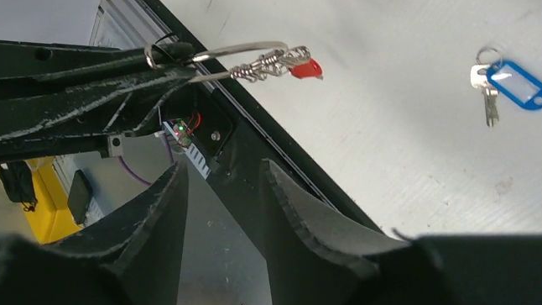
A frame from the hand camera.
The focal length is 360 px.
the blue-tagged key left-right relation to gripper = right
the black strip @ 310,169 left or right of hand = right
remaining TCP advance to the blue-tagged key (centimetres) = 13.0
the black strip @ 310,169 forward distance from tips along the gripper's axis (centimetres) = 15.2
